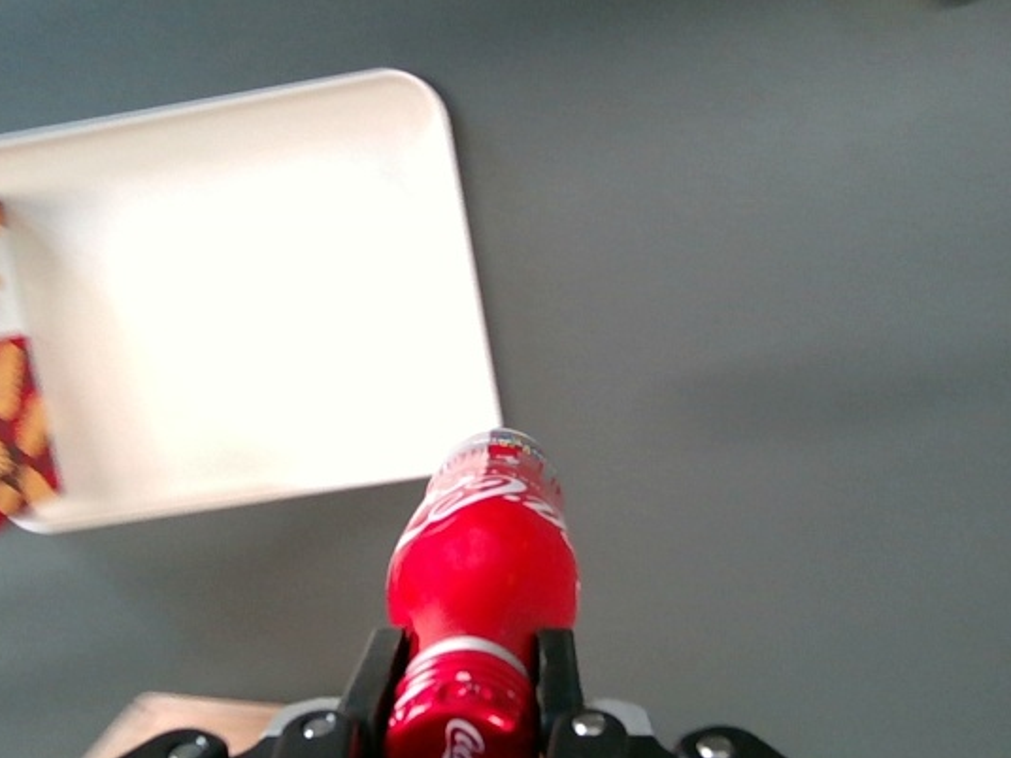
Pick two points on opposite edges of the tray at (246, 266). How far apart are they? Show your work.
True size ≈ 30.8 cm
Edge pixels: (30, 337), (472, 260)
Size in the image = √((472 - 30)² + (337 - 260)²) = 449 px
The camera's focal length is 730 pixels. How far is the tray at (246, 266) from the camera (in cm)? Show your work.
Depth = focal length × true size / size in the image = 730 × 30.8 / 449 = 50.1 cm
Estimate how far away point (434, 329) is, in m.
0.492
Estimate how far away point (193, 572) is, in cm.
54.1
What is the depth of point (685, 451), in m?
0.514
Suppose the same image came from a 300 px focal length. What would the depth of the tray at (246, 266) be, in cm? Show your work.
Depth = focal length × true size / size in the image = 300 × 30.8 / 449 = 20.6 cm
